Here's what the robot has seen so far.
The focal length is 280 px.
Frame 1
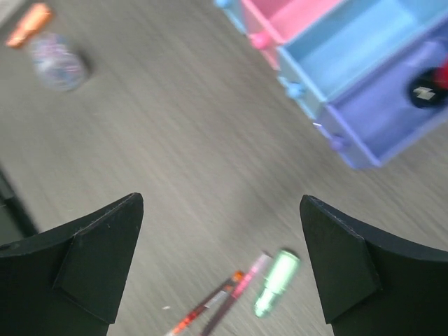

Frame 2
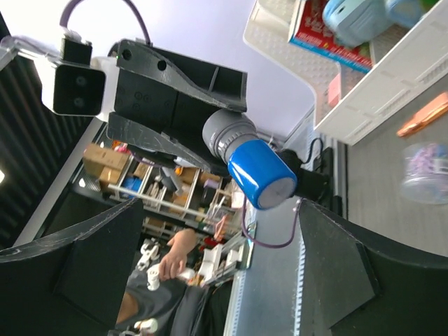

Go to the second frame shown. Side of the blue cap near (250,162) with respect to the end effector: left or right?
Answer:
right
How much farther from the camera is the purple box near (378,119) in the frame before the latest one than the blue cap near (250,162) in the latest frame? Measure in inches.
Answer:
7.1 in
